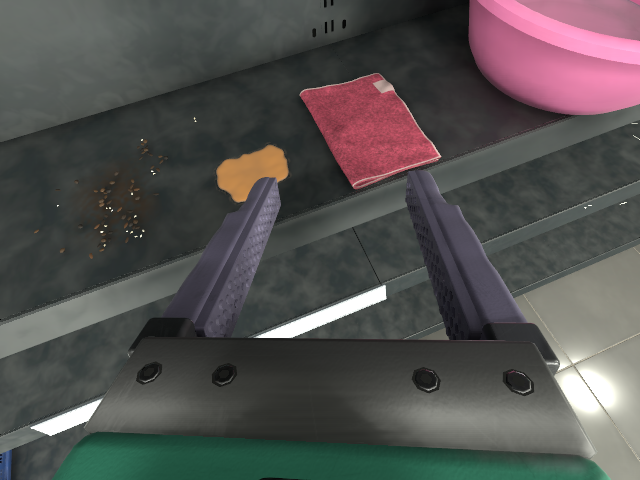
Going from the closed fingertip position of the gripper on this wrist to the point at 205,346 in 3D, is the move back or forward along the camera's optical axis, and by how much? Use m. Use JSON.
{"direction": "back", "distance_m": 0.101}

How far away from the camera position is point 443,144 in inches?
14.46

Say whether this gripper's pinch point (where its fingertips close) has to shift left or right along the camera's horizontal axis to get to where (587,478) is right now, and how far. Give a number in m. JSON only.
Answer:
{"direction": "right", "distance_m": 0.024}

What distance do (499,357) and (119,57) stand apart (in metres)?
0.48

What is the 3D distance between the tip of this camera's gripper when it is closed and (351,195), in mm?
179

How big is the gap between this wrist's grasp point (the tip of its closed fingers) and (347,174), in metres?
0.18

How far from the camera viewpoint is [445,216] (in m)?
0.12

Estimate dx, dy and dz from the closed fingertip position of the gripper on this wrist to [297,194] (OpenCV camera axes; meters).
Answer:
(-0.036, -0.023, 0.182)

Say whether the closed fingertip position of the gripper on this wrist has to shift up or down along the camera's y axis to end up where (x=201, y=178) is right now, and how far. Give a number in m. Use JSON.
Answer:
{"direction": "up", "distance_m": 0.044}

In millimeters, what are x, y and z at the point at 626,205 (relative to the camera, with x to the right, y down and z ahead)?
(1388, -156, 1416)

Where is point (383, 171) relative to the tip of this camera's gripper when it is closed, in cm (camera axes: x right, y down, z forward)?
(6.0, -4.9, 18.3)

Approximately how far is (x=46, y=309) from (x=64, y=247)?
0.07 meters

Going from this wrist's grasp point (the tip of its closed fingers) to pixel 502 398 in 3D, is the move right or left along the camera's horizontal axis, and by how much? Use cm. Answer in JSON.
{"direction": "right", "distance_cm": 1.9}

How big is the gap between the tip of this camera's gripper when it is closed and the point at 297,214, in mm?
173

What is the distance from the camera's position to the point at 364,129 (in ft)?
1.24

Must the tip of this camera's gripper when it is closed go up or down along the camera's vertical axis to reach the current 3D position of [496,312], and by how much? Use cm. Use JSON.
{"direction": "down", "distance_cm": 4.5}

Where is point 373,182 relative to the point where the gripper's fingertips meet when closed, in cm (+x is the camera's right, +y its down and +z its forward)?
(4.8, -3.7, 18.2)

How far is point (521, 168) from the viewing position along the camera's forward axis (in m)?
0.78

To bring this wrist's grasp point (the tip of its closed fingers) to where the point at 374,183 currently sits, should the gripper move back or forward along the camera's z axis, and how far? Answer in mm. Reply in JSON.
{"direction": "forward", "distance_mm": 183}

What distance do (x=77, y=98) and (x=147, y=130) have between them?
0.307 feet
